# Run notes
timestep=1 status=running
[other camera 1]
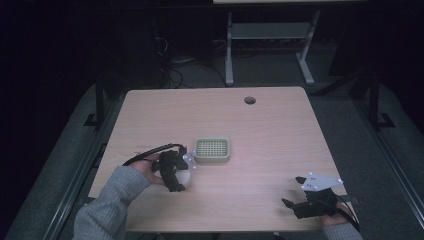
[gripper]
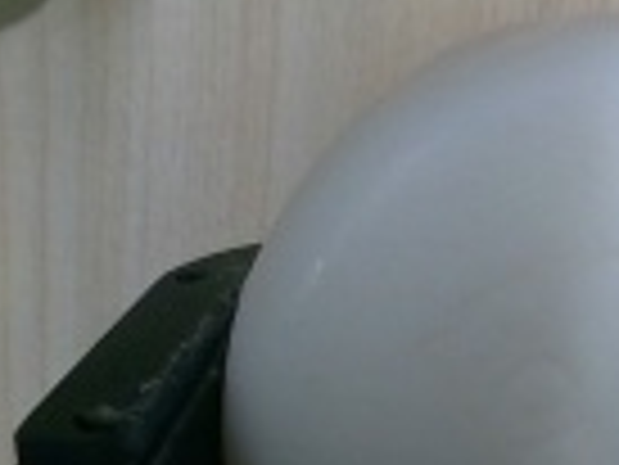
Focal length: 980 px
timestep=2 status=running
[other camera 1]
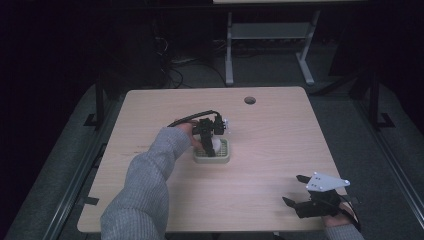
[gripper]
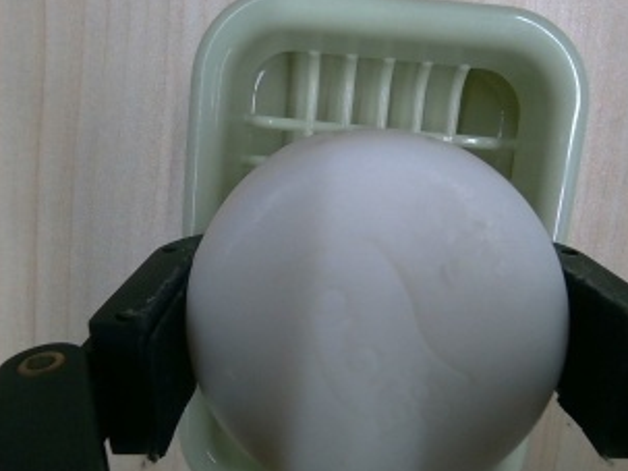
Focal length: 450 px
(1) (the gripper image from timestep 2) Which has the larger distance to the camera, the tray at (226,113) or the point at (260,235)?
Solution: the tray at (226,113)
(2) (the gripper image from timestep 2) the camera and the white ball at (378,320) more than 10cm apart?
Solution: no
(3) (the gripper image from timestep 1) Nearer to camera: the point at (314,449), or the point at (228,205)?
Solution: the point at (314,449)
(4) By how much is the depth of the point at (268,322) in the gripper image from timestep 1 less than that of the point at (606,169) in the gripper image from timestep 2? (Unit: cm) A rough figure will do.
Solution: 5cm
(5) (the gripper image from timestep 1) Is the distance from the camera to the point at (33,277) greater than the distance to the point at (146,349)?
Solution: yes
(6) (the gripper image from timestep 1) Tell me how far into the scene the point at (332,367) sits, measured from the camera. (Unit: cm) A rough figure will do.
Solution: approx. 7cm
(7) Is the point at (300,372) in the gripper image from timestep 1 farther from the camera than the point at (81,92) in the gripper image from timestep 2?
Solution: no
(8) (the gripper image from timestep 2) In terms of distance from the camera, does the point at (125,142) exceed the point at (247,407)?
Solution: yes
